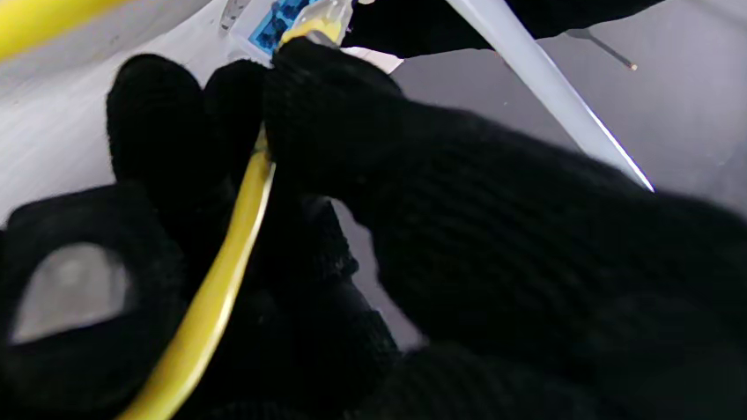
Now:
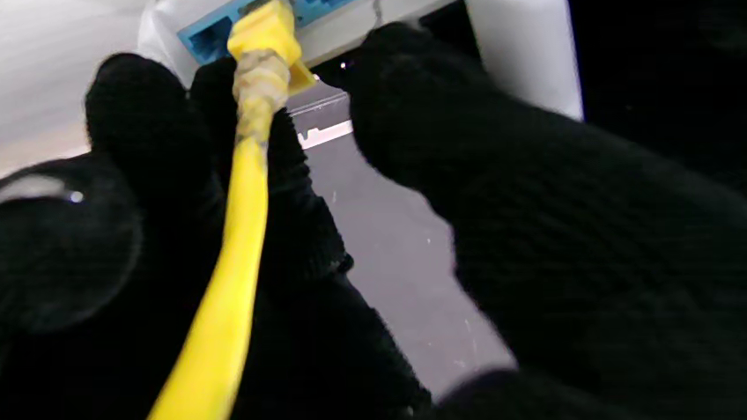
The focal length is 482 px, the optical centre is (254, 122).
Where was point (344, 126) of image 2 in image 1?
hidden
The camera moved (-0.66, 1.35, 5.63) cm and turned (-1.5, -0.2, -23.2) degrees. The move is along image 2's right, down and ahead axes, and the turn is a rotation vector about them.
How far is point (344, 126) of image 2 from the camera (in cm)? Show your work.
Same point in image 1: hidden, so can't triangulate
Depth ≈ 47.9 cm
